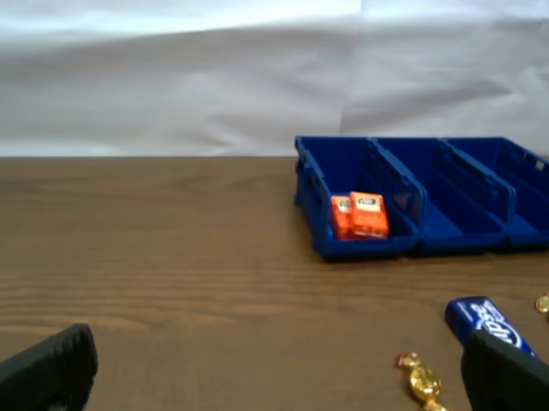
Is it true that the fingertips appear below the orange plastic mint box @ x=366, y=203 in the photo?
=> Yes
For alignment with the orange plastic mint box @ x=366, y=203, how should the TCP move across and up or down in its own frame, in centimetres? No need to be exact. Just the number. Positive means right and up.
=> 8, -10
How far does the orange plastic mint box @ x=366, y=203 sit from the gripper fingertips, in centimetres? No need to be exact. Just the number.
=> 33
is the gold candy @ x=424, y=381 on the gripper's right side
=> Yes
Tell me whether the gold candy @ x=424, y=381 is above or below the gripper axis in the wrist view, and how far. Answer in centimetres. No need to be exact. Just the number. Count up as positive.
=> -15
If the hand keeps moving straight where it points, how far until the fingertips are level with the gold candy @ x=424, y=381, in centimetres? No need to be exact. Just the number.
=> 12
